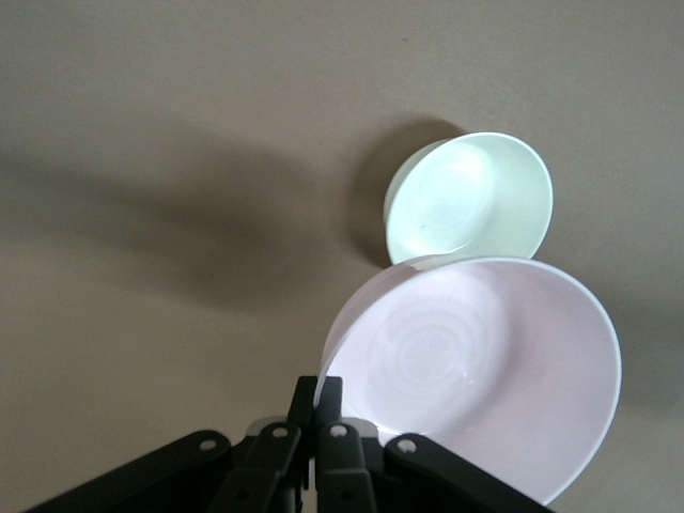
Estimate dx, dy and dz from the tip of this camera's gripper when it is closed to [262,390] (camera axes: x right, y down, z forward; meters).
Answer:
(-0.059, 0.046, 0.181)

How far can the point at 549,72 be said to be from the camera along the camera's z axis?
11.25 inches

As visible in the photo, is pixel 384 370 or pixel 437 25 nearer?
pixel 384 370

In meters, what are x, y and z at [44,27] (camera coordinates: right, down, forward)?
(-0.160, -0.124, 0.219)

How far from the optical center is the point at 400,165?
29.1 cm

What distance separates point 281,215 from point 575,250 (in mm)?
251

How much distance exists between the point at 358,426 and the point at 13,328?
274 mm

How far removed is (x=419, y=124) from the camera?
0.281m

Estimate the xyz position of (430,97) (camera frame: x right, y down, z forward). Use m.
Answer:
(0.057, -0.109, 0.276)

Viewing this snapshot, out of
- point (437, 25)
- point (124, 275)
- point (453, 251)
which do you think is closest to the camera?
point (437, 25)

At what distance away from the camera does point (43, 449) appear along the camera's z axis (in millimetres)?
324

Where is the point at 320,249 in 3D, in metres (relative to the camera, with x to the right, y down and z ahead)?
(-0.018, -0.008, 0.304)

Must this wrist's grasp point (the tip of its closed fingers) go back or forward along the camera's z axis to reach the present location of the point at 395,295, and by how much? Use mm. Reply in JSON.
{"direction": "forward", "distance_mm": 20}

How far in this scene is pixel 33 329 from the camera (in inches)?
11.16

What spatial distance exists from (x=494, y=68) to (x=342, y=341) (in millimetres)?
230

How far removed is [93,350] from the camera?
0.299 m

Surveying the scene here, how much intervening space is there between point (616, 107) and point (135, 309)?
38.3 centimetres

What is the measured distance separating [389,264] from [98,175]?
205 millimetres

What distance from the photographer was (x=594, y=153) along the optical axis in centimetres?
31.9

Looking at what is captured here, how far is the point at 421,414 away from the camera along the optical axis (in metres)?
0.205

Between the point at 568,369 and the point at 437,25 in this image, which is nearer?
the point at 568,369

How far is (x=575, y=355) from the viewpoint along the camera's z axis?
0.573 feet

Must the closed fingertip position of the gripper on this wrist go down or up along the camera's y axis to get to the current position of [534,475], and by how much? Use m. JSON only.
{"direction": "down", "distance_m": 0.029}

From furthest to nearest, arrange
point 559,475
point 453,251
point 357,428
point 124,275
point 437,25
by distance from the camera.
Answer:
point 453,251, point 124,275, point 437,25, point 559,475, point 357,428

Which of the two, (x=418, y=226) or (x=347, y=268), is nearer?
(x=418, y=226)

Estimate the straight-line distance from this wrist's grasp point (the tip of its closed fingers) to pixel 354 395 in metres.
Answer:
0.033

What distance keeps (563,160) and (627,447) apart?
0.373m
